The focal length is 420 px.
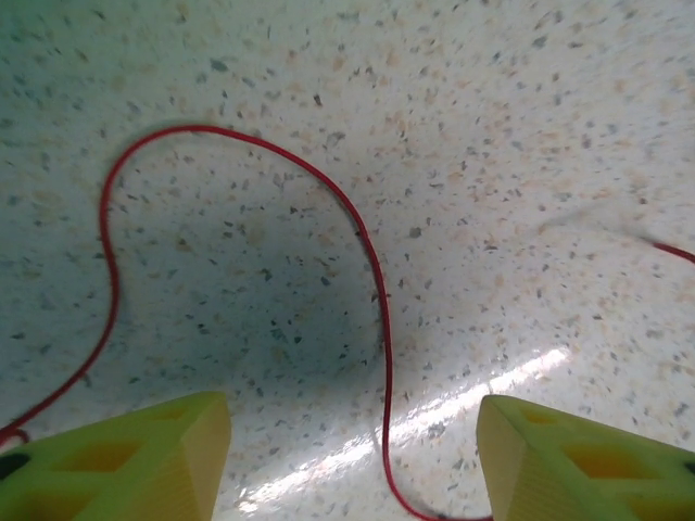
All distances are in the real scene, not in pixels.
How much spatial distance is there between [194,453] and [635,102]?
158 mm

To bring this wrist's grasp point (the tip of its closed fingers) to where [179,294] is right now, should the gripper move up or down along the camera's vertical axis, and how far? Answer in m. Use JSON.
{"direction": "up", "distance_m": 0.024}

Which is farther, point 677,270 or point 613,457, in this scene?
point 677,270

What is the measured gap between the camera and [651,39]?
133 mm

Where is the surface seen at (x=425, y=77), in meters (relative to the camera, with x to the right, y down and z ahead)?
(0.023, -0.054, 0.126)

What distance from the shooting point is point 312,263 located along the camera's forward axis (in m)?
0.124

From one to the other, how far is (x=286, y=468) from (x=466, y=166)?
0.348 ft

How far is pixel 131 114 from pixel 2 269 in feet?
0.182

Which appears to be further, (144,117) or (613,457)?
(144,117)

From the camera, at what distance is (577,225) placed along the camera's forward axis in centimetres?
13.3

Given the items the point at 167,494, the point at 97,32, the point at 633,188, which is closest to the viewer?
the point at 167,494

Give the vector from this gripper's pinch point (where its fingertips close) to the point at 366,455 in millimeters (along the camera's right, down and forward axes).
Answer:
(5, 26, 36)

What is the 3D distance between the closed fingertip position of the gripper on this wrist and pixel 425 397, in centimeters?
4.4

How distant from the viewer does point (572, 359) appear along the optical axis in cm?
13.5

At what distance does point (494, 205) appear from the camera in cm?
13.0

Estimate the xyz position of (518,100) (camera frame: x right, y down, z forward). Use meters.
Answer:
(0.053, -0.049, 0.129)

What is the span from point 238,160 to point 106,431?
76 millimetres

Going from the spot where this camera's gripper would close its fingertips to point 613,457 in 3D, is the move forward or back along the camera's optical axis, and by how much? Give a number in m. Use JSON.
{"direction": "back", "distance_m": 0.024}

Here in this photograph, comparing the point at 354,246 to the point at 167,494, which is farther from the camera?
the point at 354,246

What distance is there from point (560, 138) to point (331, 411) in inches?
4.34

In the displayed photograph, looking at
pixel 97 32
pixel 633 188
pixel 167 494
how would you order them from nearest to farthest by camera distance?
pixel 167 494
pixel 97 32
pixel 633 188

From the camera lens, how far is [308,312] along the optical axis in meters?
0.125

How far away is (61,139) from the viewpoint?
11.5cm

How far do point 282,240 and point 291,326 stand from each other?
0.083 ft

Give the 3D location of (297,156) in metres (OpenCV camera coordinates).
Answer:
(-0.014, -0.029, 0.120)

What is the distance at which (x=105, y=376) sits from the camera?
0.391 feet

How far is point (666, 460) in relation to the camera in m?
0.064
